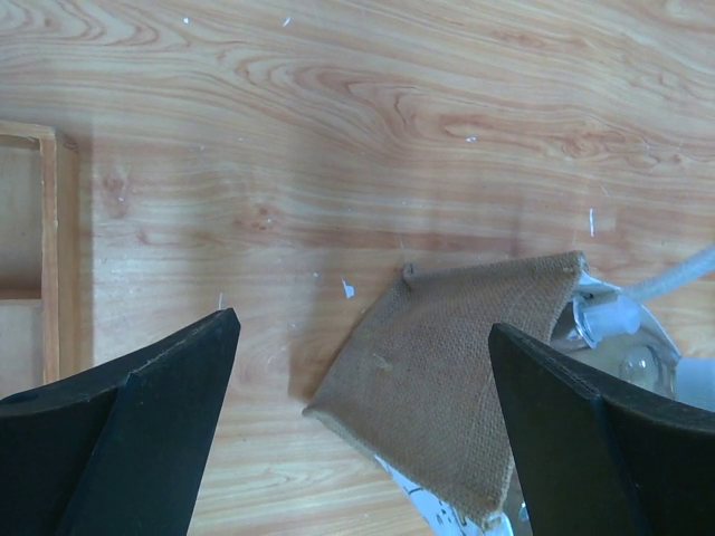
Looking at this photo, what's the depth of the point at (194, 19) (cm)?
The depth is 27.3 cm.
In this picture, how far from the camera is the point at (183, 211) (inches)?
Estimated at 11.1 in.
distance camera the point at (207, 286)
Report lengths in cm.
About 29.2 cm.
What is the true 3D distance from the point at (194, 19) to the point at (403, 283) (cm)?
Somewhere around 22.7 cm.
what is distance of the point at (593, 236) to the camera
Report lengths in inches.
I'd estimate 16.5 in.
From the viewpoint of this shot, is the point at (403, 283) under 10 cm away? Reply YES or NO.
NO
